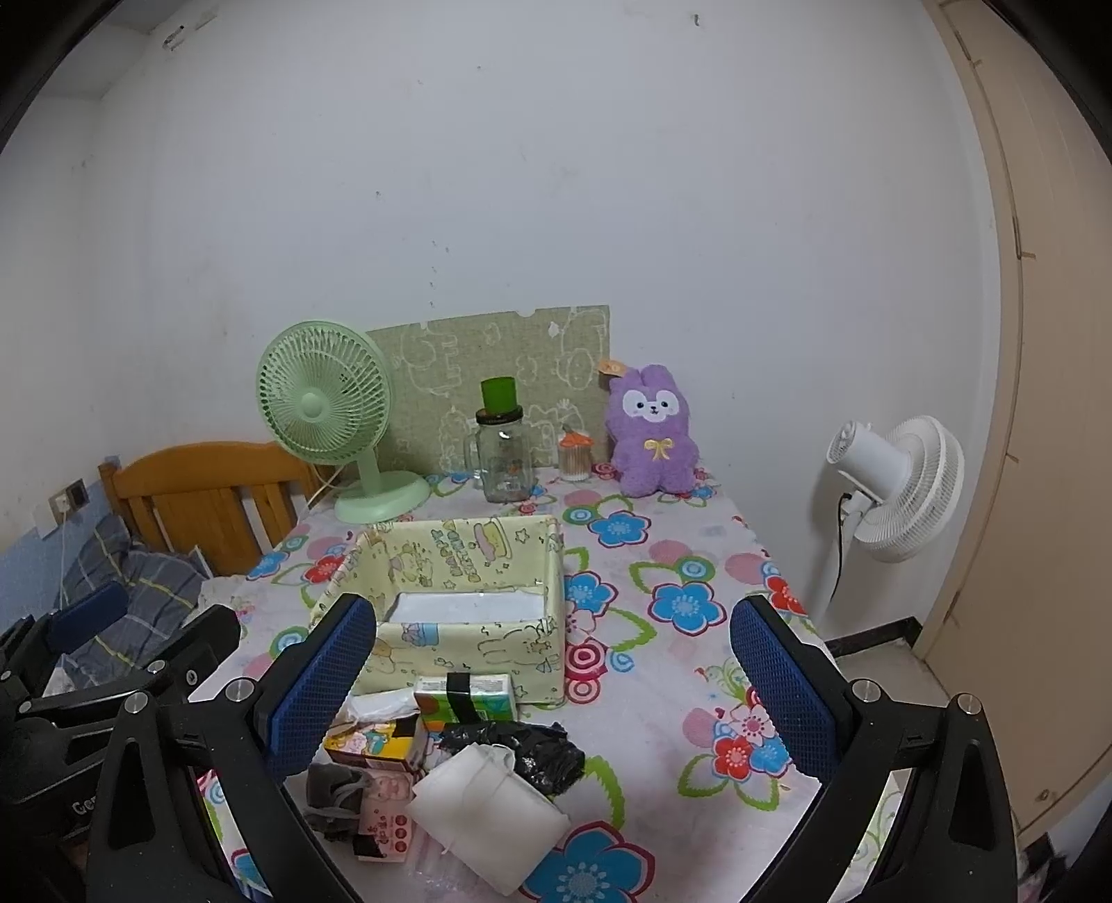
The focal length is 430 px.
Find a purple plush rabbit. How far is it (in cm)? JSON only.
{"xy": [650, 435], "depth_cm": 63.8}
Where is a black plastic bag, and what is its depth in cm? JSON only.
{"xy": [522, 751], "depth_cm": 24.4}
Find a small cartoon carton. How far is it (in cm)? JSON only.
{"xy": [372, 744], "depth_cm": 25.1}
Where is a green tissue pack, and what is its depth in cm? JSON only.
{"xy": [466, 699], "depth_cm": 27.5}
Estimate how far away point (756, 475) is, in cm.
80.0
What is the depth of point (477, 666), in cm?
29.4
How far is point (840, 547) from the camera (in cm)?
67.5
